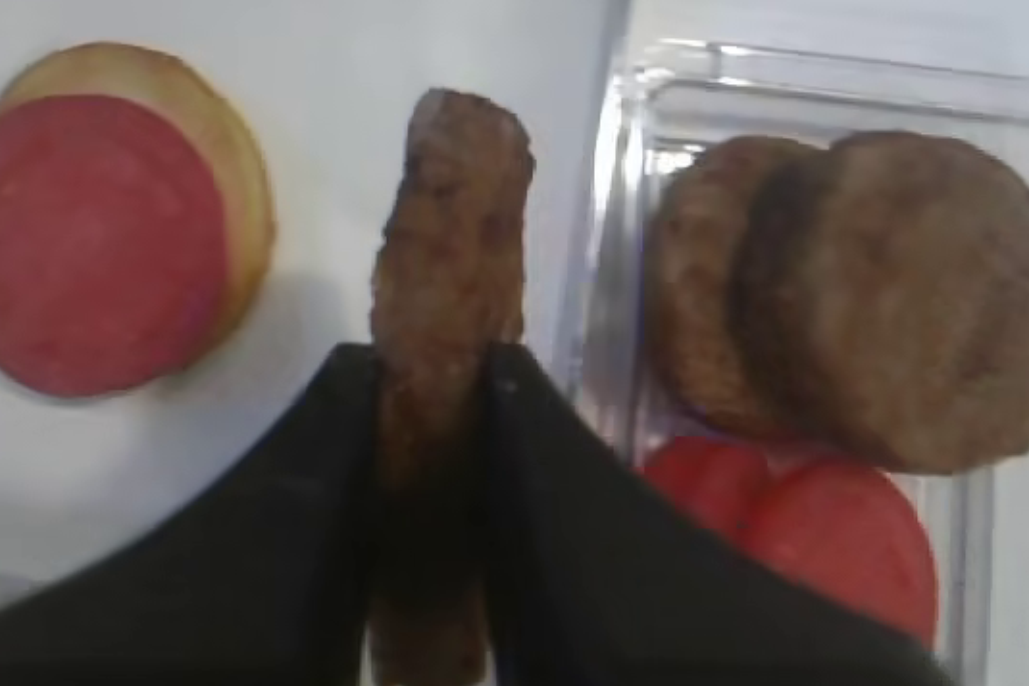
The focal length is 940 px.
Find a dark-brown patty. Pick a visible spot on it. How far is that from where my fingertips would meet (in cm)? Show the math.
Where the fingertips would meet: pixel (430, 415), depth: about 12.2 cm
Dark-brown patty: pixel (887, 310), depth: about 23.2 cm
Ahead = object depth - fingertip depth = 23.2 - 12.2 = 11.0 cm
Right of the fingertips: about 11.1 cm
Down from the fingertips: about -0.4 cm
Total distance = sqrt(ahead^2 + right^2 + down^2) = sqrt(11.0^2 + 11.1^2 + (-0.4)^2) = 15.6 cm
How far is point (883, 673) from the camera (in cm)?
5.1
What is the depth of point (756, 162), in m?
0.264
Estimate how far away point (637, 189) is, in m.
0.290
